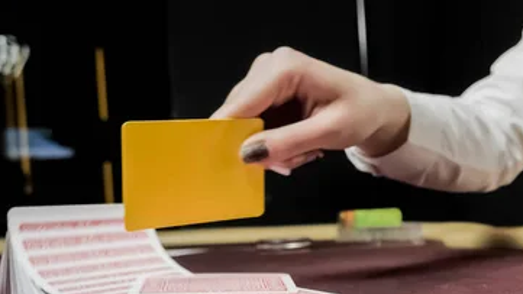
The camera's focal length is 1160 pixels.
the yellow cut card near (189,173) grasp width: 81 mm
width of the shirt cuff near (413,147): 63 mm
